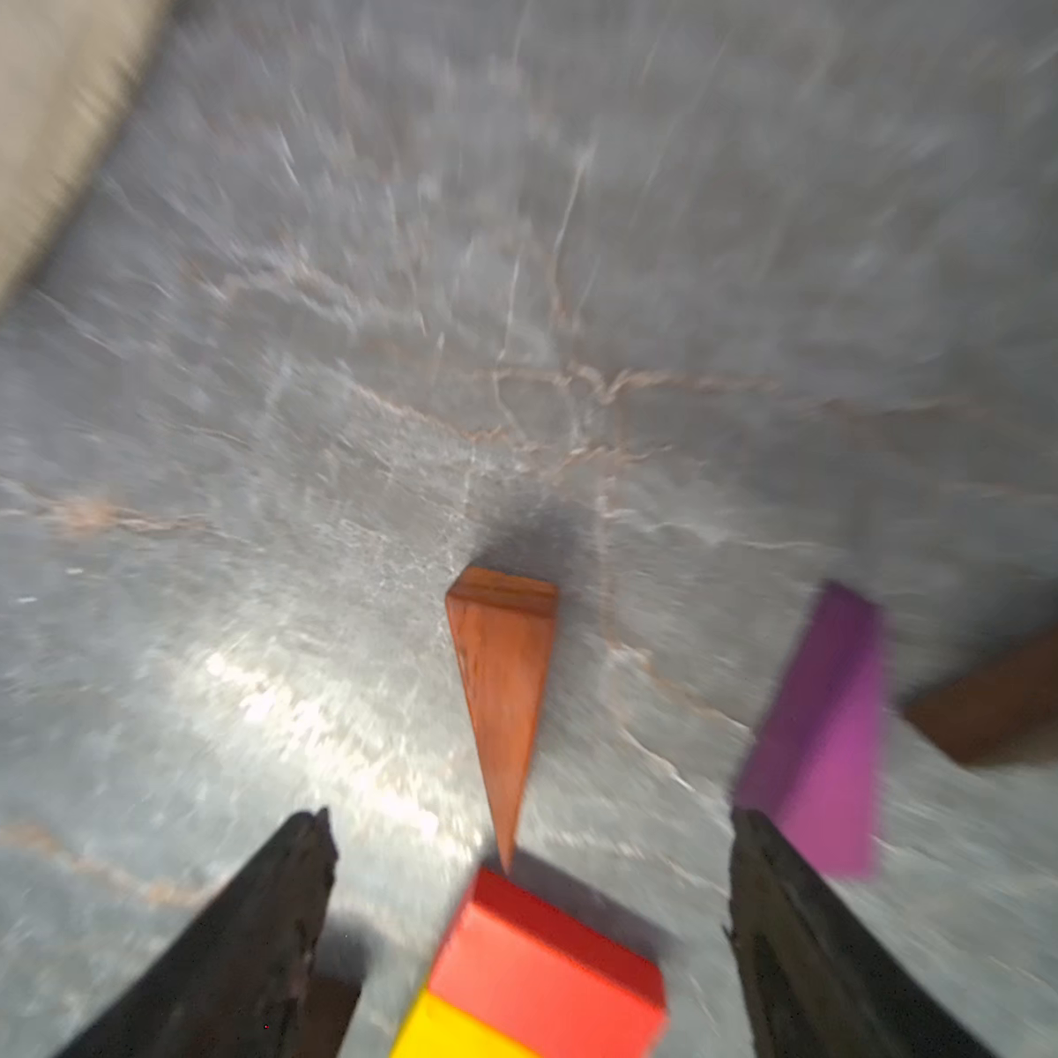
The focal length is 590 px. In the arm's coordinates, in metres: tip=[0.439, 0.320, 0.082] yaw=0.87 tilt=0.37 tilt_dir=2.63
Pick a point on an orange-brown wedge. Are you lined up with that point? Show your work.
Orange-brown wedge: pixel (502, 687)
Spot straight below the gripper: (531, 739)
Offset right in the image: about -0.007 m
Offset up in the image: about 0.011 m
Image right, in the arm's axes = (cos(yaw), sin(yaw)) = (cos(0.87), sin(0.87)) = (0.645, 0.764)
Image up, in the arm's axes = (-sin(yaw), cos(yaw)) = (-0.764, 0.645)
Move = offset right * image right + offset up * image up = -0.007 * (0.645, 0.764) + 0.011 * (-0.764, 0.645) = (-0.013, 0.002) m
Target = tip + move = (0.439, 0.320) + (-0.013, 0.002) = (0.426, 0.322) m
Length of the move = sqrt((-0.013)^2 + 0.002^2) = 0.013 m
Lined up (within 0.02 m)? 0.013 < 0.02, so yes
